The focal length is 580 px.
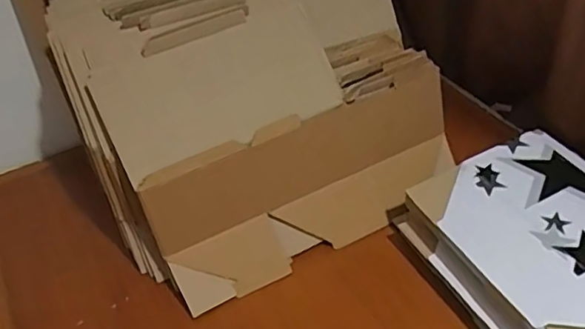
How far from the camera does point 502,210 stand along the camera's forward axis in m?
0.657

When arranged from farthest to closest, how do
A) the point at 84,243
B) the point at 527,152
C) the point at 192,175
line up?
the point at 84,243 → the point at 527,152 → the point at 192,175

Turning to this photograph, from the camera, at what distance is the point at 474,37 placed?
1.026 meters

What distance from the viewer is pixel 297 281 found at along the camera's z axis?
0.704 metres

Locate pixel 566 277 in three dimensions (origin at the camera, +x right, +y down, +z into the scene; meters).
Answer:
(0.275, 0.113, 0.580)

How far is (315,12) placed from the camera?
742mm

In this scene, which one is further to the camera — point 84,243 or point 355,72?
point 84,243

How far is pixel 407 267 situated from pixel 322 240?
111 mm

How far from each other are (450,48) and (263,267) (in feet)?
2.003

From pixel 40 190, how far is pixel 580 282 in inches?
29.91

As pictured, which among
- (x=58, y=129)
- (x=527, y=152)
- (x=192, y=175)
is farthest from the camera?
(x=58, y=129)

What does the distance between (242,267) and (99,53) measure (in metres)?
0.305

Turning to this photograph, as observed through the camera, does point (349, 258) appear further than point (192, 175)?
Yes

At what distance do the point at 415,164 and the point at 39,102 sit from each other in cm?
64.4

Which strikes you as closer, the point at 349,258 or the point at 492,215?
the point at 492,215

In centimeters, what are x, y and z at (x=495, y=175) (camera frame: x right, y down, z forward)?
(24.4, 1.3, 69.9)

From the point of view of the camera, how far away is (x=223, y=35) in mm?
691

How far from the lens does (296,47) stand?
0.730 metres

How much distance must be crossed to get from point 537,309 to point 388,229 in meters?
0.222

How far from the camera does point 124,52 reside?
0.671 meters

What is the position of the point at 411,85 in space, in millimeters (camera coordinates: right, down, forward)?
(151, -100, 737)

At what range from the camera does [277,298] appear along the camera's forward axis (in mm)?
685

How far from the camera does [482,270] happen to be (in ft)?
2.035
